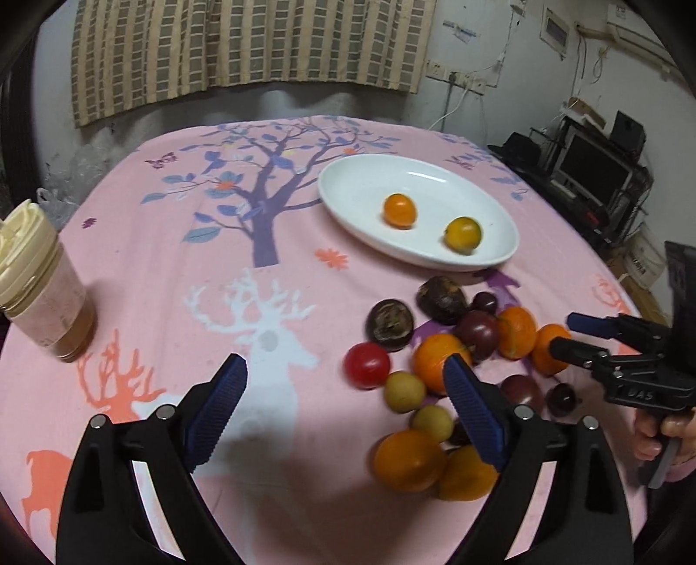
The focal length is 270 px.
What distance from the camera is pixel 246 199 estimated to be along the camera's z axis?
30.4 centimetres

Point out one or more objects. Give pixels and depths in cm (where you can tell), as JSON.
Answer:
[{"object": "cream lid", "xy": [26, 250]}, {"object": "white oval plate", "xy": [370, 191], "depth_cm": 34.2}, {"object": "red tomato", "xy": [366, 365], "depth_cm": 15.7}]

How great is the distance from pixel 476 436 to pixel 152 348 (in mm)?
207

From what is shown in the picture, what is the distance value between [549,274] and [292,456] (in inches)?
14.05

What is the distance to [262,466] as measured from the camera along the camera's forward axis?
12.5cm

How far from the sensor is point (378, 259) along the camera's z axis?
0.840 feet

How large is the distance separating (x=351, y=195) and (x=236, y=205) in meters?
0.142

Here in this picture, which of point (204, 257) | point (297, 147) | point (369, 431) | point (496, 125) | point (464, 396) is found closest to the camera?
point (464, 396)

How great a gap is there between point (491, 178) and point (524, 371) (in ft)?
1.452

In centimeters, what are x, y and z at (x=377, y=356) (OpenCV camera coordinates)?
(2.1, 4.3, 16.1)

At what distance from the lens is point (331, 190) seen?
30.1cm

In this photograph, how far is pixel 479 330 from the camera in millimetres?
175

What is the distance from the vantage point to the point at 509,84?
883mm

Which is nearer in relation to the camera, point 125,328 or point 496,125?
point 125,328

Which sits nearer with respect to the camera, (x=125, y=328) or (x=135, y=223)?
(x=125, y=328)

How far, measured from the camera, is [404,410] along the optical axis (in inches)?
5.94

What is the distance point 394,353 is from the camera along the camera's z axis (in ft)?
0.627

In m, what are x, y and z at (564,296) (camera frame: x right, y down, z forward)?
(0.280, 0.013, 0.256)
